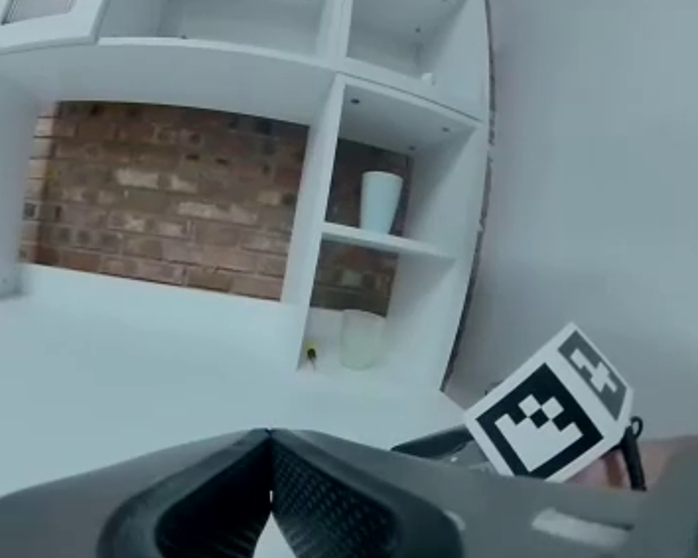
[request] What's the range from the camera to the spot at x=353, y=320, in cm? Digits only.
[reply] 53.6
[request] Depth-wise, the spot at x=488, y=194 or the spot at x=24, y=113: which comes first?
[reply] spot at x=24, y=113
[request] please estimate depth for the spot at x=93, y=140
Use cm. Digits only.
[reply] 54.5
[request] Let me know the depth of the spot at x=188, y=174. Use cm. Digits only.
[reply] 64.4
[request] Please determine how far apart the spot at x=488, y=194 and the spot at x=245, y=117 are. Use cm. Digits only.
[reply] 76.7
